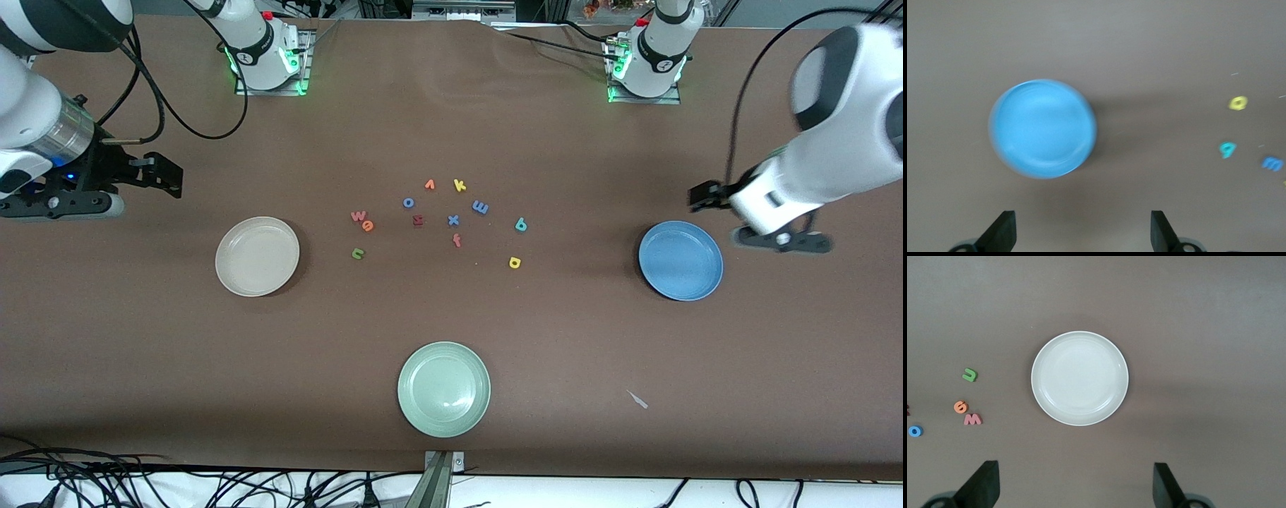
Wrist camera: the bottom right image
Teleop check — nudging the hand 20 cm forward, would it still be short of the beige plate located at (1079, 379)? Yes or no?

yes

